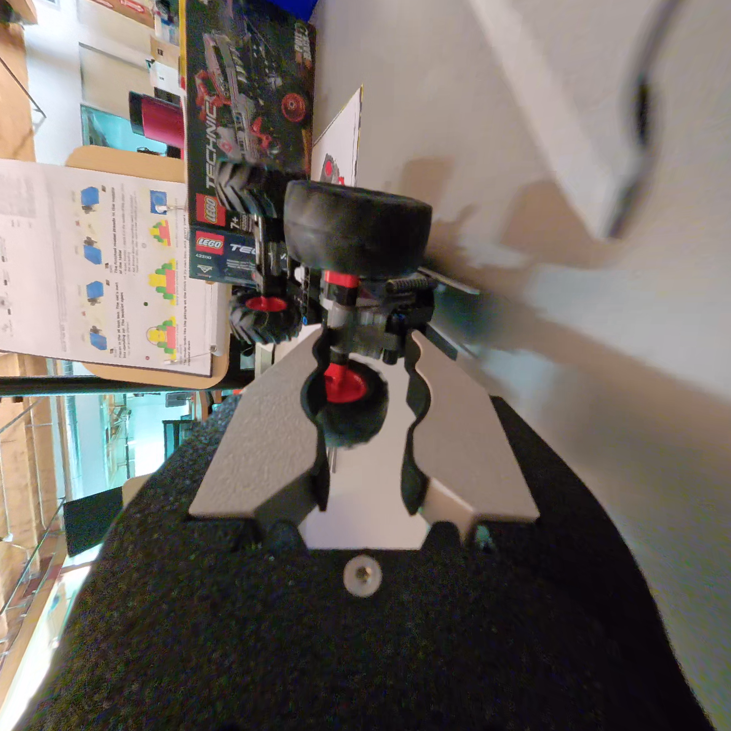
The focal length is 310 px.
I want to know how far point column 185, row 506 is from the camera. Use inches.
2.5 inches
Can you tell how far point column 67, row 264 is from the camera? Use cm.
46.4 centimetres
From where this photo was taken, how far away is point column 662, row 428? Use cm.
10.8 centimetres
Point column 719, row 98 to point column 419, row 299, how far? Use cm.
11.4 centimetres
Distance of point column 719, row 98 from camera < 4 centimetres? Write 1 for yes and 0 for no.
0
